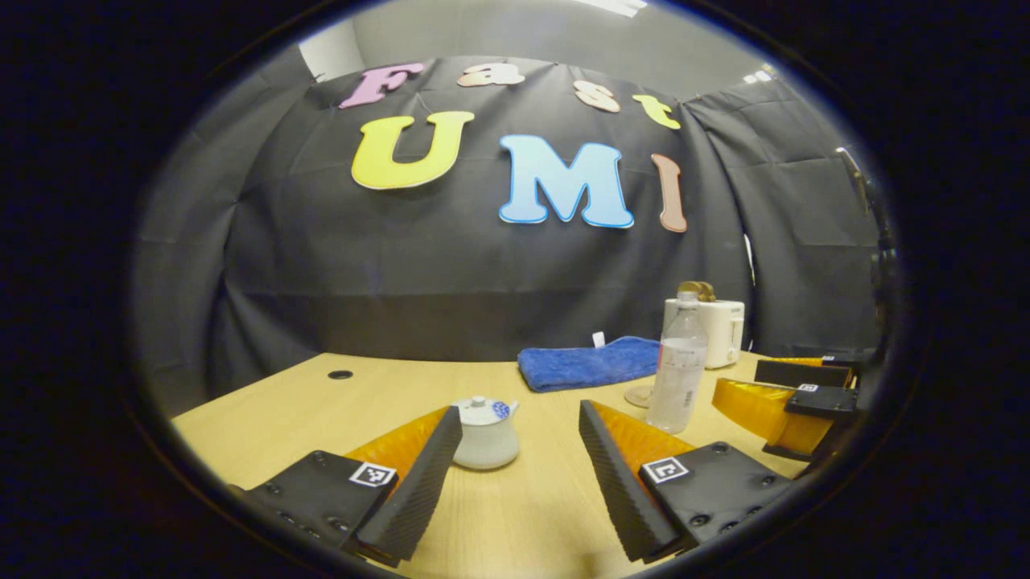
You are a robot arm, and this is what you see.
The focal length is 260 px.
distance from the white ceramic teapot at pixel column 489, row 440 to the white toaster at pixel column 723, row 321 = 54.8 centimeters
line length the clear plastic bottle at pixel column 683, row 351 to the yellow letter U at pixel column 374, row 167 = 81.5 centimeters
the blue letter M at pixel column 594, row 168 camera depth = 64.6 centimeters
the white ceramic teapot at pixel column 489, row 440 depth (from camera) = 21.9 centimeters
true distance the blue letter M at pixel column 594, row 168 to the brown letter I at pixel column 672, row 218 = 31.6 centimeters
